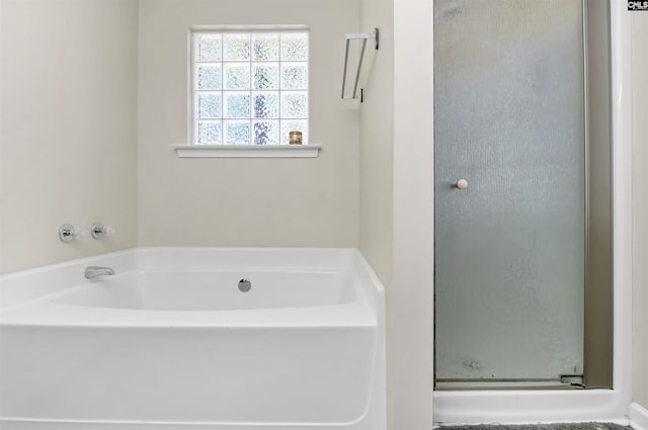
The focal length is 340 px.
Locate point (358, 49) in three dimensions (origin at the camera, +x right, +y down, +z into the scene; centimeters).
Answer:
(19, -92, 186)

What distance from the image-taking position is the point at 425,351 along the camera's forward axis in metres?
0.93

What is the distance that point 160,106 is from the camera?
195 cm

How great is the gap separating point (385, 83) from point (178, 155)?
1.37 meters

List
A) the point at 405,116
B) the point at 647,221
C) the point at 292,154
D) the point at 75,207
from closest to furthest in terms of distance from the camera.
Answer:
the point at 405,116 → the point at 647,221 → the point at 75,207 → the point at 292,154

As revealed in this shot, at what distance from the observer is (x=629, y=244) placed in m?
1.23

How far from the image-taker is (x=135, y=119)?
1920 mm

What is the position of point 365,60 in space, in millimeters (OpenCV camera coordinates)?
(197, -744, 1611)

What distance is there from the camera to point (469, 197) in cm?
130

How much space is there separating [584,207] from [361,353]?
3.42 ft

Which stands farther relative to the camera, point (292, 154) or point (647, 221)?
point (292, 154)

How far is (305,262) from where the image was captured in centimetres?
193

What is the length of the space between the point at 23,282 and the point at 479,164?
1690mm

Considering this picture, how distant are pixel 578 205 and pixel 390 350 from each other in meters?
0.97

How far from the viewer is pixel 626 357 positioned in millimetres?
1222

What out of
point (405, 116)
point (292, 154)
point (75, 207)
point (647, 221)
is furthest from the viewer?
point (292, 154)

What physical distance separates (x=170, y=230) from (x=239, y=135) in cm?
71

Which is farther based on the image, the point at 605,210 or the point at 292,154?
the point at 292,154

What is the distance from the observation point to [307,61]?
2047 millimetres

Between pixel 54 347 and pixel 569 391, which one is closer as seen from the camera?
pixel 54 347

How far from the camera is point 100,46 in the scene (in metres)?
1.61

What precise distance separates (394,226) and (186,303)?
1.37m

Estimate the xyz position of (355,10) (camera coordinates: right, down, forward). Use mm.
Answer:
(183, -1171, 1921)
